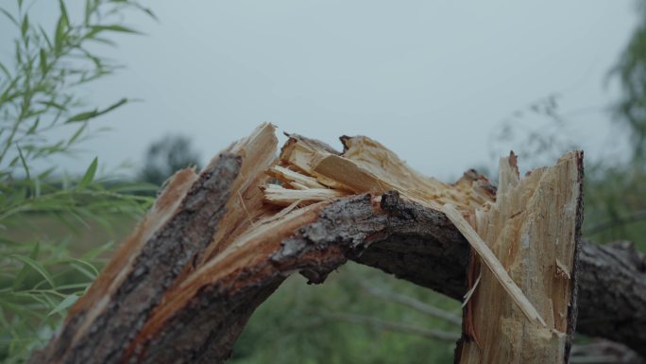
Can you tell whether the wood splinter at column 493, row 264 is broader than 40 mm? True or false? false
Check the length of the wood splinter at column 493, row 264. About 220 mm, I think.
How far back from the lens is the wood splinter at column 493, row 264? It's roughly 1121 mm from the lens.
